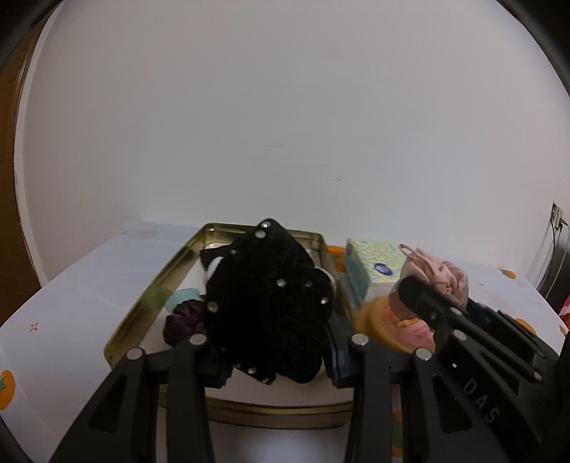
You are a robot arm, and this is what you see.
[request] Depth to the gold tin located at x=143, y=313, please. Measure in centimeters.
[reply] Approximately 16.6 centimeters
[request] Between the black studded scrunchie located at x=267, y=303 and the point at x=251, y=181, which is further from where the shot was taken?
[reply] The point at x=251, y=181
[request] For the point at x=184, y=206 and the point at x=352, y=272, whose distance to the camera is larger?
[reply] The point at x=184, y=206
